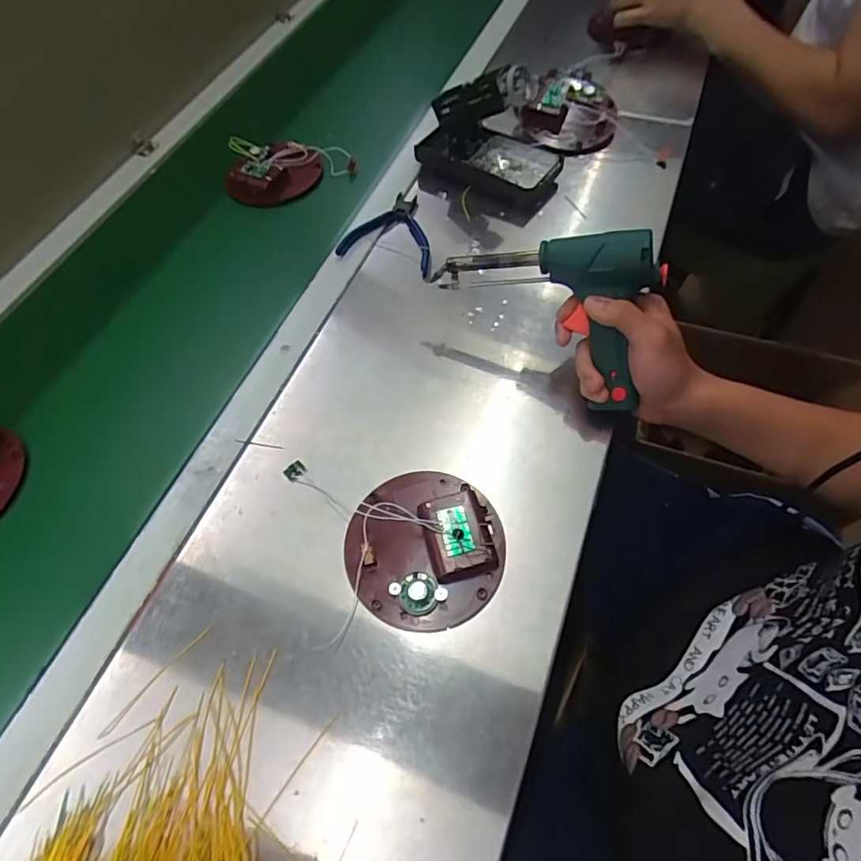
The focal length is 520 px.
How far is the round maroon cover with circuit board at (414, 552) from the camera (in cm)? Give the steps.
Edges: (343, 552), (505, 552)
True size across the view ≈ 12.3 cm
Size in the image = 505 − 343 = 162 px
Depth = focal length × true size / size in the image = 520 × 12.3 / 162 = 39.5 cm
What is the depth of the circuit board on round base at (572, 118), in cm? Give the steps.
Edges: (514, 112), (617, 112)
True size across the view ≈ 12.4 cm
Size in the image = 617 − 514 = 103 px
Depth = focal length × true size / size in the image = 520 × 12.4 / 103 = 62.6 cm
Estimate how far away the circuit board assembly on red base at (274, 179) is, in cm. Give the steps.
Edges: (230, 197), (319, 153)
True size across the view ≈ 12.3 cm
Size in the image = √((319 − 230)² + (197 − 153)²) = 99 px
Depth = focal length × true size / size in the image = 520 × 12.3 / 99 = 64.6 cm
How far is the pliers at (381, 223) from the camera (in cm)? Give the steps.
Edges: (335, 249), (430, 249)
True size across the view ≈ 10.7 cm
Size in the image = 430 − 335 = 95 px
Depth = focal length × true size / size in the image = 520 × 10.7 / 95 = 58.6 cm
